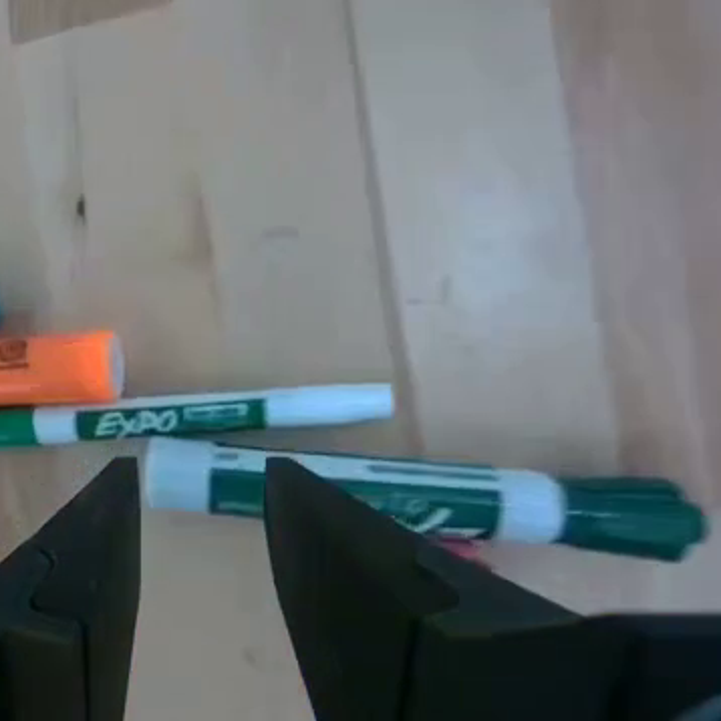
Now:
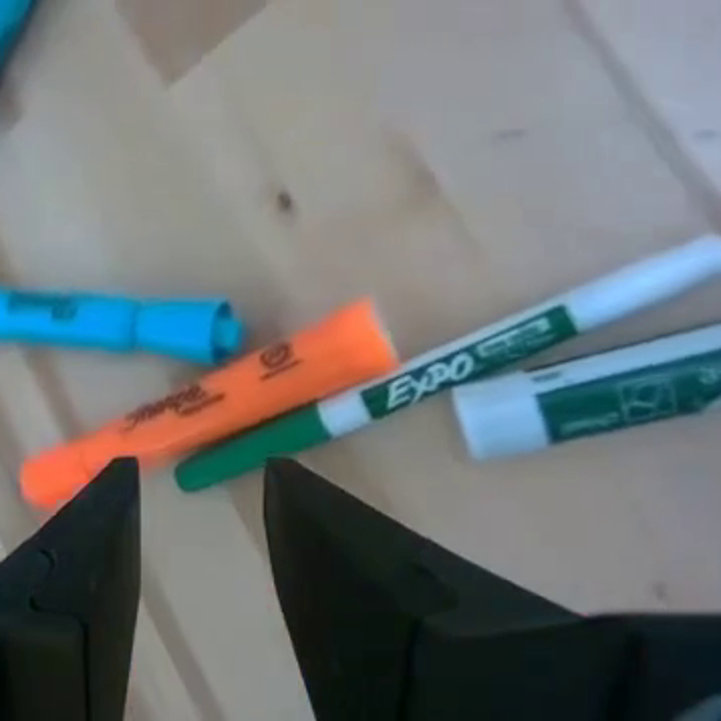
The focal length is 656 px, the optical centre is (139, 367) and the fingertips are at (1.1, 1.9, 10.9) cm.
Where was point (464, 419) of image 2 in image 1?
[150, 468]
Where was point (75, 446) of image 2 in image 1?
out of view
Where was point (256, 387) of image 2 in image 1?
out of view
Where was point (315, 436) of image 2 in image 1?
[24, 437]
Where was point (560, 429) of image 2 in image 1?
[218, 504]
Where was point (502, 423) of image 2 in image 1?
[178, 482]
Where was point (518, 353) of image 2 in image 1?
[215, 427]
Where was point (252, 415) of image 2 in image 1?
out of view
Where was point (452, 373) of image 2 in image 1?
[158, 424]
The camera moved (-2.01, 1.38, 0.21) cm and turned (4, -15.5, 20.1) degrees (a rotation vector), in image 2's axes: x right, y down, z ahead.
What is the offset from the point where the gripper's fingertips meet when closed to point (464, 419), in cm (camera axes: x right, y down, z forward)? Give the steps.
Same point in image 1: (150, 468)
Lens distortion: small
Corrected for the turn = (150, 468) rotated by (-4, 15.5, -20.1) degrees = (376, 478)
Parallax in x = 376 - 464 = -88 px
Pixels from centre = 376 - 139 = 237 px
Depth = (focal length * move right - pixels from centre * move ahead) / parallax = (656 * (-2.01) - 237 * 0.21) / (-88) = (-1318.56 - 49.77) / (-88) = -1368.33 / (-88) = 15.5 cm
Right of the camera = (x - centre x) * depth / focal length = (464 - 139) * 15.5 / 656 = 7.7 cm
Down from the camera = (y - centre y) * depth / focal length = (419 - 367) * 15.5 / 656 = 1.2 cm
From the fingertips = (right, down, depth) - fingertips = (7.7, 1.2, 15.5) - (1.1, 1.9, 10.9) = (6.6, -0.7, 4.6) cm
Between the fingers? no
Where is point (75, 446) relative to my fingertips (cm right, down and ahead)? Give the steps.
Same point in image 1: out of view, so can't triangulate
Depth ≈ 19.9 cm
Right of the camera = (x - centre x) * depth / focal length = (75 - 139) * 19.9 / 656 = -1.9 cm
Down from the camera = (y - centre y) * depth / focal length = (446 - 367) * 19.9 / 656 = 2.4 cm
From the fingertips = (right, down, depth) - fingertips = (-1.9, 2.4, 19.9) - (1.1, 1.9, 10.9) = (-3.0, 0.5, 9.0) cm
Between the fingers? no
